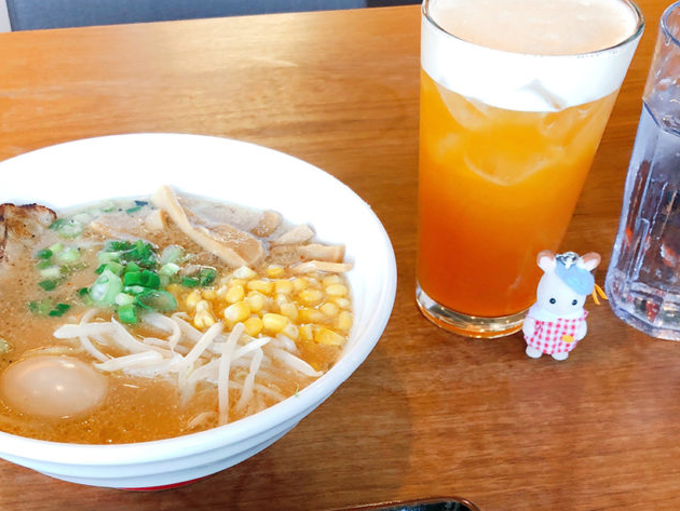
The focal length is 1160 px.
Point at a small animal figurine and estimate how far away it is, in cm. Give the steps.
Position in the image: (559, 305)
Opposite edges: (538, 359), (574, 253)
Apparent size = √((574 − 538)² + (359 − 253)²) = 112 px
True size ≈ 4.5 cm
Distance from the camera = focal length × true size / apparent size = 1160 × 4.5 / 112 = 46.6 cm
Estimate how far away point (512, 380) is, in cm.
47.6
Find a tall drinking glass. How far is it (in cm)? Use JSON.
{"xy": [508, 134], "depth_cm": 43.7}
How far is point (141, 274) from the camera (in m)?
0.49
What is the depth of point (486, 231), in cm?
47.0
